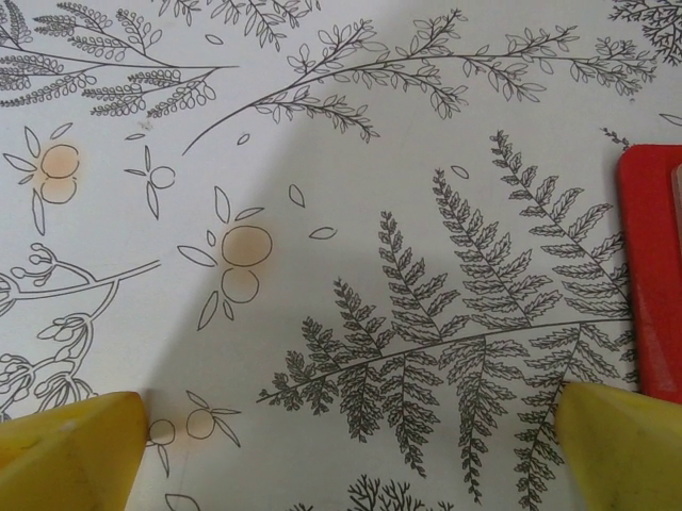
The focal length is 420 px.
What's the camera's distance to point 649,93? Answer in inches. Estimated at 4.4 inches.
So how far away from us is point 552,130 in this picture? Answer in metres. Looks like 0.110 metres.
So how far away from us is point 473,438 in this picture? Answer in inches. The depth is 3.7 inches.
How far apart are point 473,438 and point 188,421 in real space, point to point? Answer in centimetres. Roughly 6.6 centimetres in a straight line.
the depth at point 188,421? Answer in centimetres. It's 9.6 centimetres away.
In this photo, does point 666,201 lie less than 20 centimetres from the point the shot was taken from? Yes.
